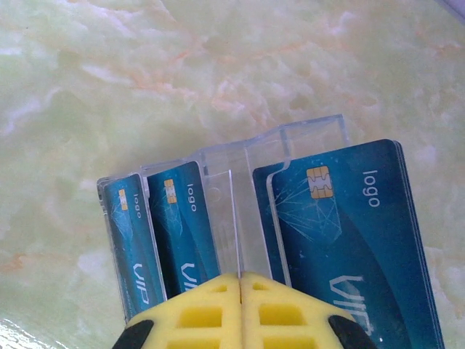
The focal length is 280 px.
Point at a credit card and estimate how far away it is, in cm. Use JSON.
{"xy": [343, 203], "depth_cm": 9.4}
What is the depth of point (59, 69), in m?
0.171
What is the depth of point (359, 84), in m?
0.213
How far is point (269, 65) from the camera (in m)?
0.199
